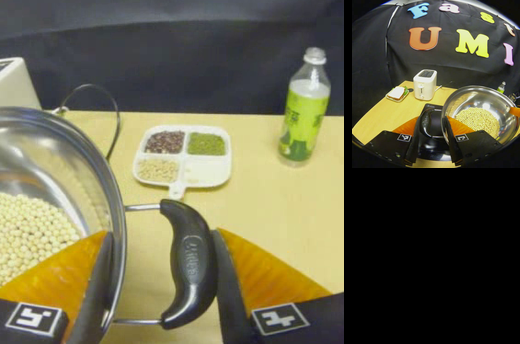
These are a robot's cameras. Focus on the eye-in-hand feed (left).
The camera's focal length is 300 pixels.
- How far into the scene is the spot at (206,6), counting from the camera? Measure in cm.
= 54.4
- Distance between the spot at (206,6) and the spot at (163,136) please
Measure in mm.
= 344
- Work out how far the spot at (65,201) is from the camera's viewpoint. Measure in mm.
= 213
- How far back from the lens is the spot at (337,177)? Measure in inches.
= 17.4
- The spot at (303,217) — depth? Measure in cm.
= 39.5
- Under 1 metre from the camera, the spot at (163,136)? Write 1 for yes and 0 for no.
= 1
